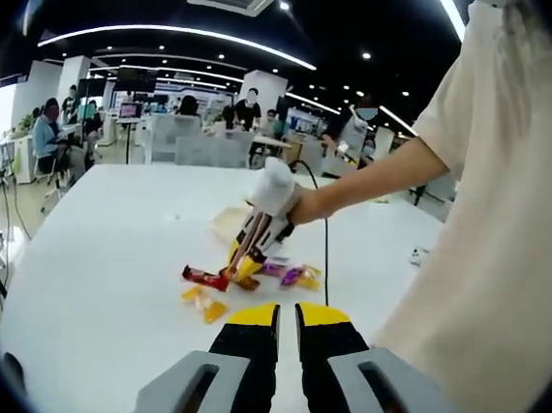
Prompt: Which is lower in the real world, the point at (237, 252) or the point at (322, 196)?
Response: point at (237, 252)

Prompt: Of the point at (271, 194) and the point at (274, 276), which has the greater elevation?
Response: point at (271, 194)

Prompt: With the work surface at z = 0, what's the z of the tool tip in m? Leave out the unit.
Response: 0.226

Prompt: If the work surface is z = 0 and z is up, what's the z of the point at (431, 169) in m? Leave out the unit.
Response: 0.329

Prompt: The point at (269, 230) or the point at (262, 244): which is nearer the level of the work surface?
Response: point at (262, 244)

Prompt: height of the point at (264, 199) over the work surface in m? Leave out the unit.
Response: 0.213

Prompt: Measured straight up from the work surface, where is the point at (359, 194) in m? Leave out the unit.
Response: 0.247

